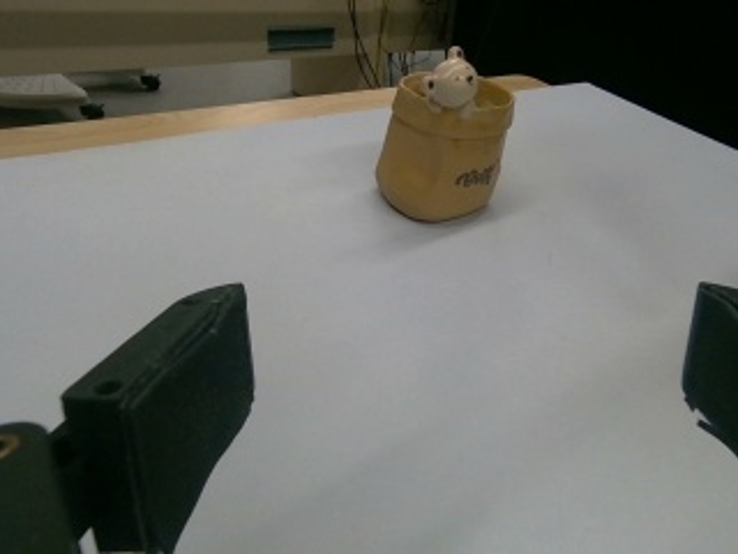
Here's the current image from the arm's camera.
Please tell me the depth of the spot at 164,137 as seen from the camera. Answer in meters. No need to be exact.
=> 0.43 metres
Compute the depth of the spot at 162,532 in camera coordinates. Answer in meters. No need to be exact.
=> 0.07 metres
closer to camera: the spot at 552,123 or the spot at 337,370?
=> the spot at 337,370
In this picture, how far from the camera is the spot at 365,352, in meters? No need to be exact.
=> 0.24 metres
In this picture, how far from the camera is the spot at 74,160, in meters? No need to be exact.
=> 0.35 metres
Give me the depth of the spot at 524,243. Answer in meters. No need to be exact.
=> 0.32 metres
